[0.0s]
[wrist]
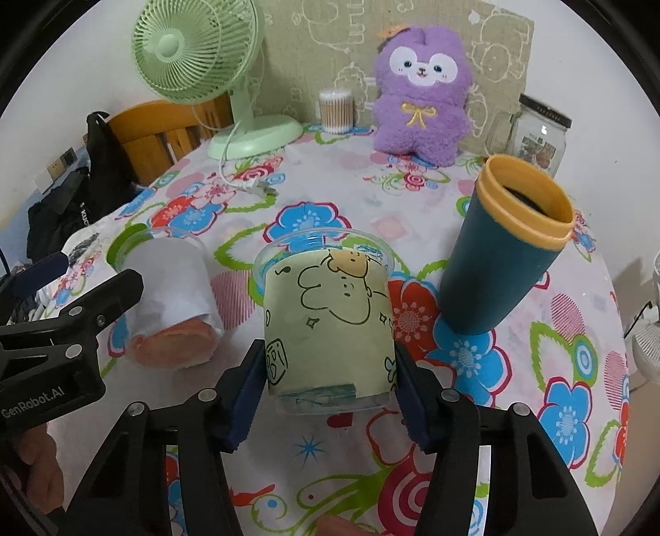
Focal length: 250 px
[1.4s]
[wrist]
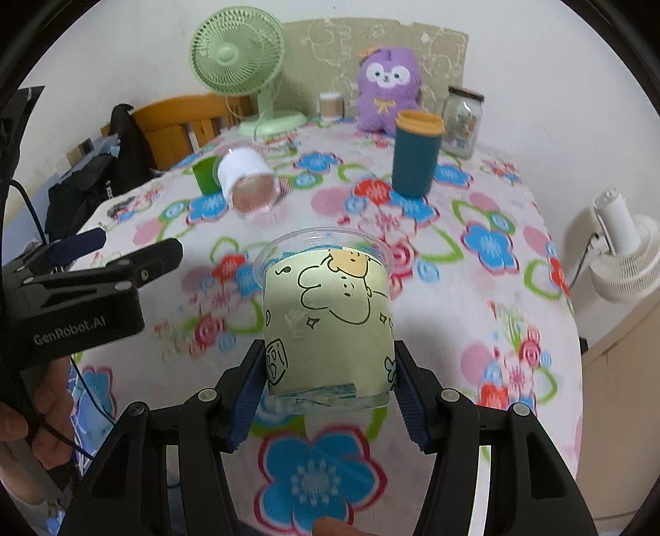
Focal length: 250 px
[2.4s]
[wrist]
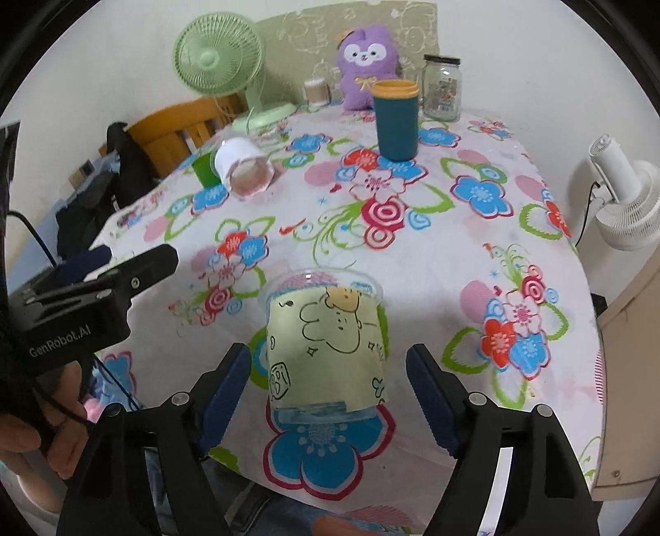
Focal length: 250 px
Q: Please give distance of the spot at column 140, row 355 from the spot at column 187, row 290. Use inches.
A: 3.4in.
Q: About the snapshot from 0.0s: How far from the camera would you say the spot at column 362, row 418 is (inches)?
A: 5.1in.
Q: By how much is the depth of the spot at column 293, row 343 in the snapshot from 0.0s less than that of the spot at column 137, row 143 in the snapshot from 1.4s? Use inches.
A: 23.2in.
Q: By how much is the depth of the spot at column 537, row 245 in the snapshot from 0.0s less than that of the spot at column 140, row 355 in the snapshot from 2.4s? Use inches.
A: 4.5in.
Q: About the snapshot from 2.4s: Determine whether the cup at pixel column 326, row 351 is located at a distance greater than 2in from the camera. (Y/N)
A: Y.
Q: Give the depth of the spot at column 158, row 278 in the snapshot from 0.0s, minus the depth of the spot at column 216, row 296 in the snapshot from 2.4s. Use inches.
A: -3.8in.
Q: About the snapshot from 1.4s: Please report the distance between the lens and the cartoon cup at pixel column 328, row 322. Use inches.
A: 3.6in.
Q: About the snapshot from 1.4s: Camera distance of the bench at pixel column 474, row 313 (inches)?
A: 7.8in.
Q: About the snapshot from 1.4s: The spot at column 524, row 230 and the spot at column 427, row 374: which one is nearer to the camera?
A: The spot at column 427, row 374.
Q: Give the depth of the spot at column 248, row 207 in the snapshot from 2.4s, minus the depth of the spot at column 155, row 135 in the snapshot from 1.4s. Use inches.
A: -16.0in.
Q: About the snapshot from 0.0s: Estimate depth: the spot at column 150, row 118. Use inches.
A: 18.3in.
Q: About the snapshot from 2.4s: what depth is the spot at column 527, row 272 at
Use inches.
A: 7.1in.
